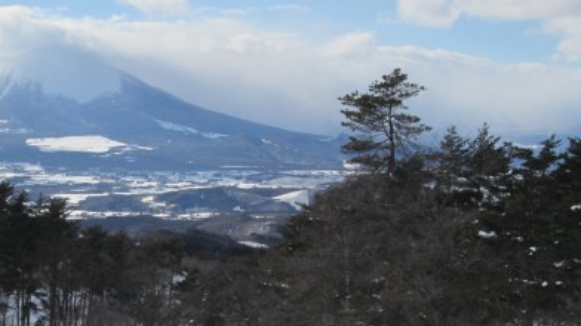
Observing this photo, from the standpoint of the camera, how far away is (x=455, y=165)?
26931 mm

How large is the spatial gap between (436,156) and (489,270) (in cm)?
502

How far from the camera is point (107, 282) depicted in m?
47.7

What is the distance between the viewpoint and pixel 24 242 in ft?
128

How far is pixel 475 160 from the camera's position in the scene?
93.6 ft

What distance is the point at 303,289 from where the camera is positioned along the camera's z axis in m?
24.6

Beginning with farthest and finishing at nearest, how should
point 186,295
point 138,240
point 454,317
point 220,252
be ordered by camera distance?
point 220,252, point 138,240, point 186,295, point 454,317

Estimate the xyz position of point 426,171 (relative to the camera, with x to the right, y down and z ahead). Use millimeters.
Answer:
(4541, 289, 25483)

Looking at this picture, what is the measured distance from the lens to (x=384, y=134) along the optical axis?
93.2ft

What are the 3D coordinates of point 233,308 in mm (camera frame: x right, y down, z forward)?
(-3378, 8653, 43210)

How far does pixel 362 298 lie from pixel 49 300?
30148 millimetres

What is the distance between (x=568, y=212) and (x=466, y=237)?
4187 millimetres

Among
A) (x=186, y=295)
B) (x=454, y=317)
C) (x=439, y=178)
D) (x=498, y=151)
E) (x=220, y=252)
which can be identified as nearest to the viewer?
(x=454, y=317)

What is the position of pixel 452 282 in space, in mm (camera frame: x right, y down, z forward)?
(4658, 3460, 21757)

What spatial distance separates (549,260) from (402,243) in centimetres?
704

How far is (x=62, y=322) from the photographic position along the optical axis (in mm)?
46646

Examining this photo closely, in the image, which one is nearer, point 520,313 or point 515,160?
point 520,313

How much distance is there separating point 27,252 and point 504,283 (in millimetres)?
26471

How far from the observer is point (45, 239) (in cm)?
4057

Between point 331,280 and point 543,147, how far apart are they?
11857mm

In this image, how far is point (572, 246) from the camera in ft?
82.1

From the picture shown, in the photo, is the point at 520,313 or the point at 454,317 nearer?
the point at 454,317

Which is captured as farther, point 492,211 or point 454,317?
point 492,211
